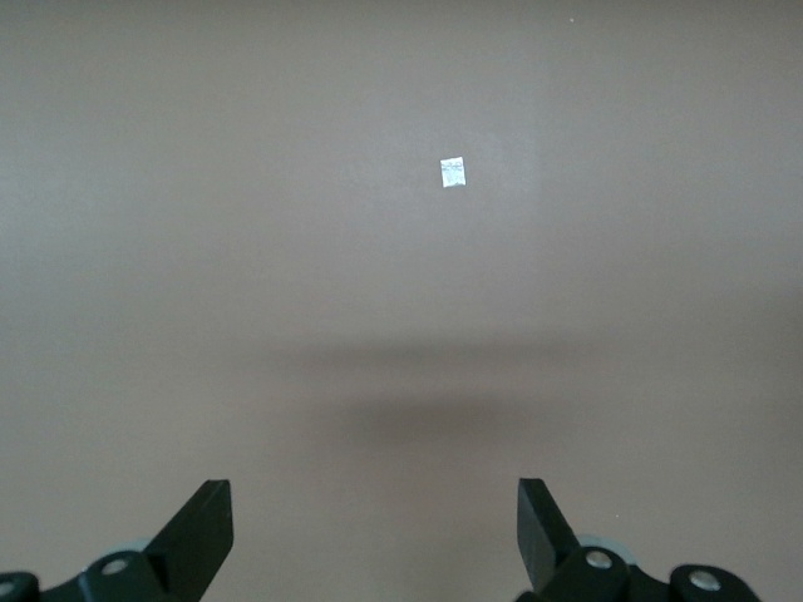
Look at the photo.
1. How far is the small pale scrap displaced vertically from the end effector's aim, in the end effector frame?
6.9 inches up
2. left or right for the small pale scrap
right
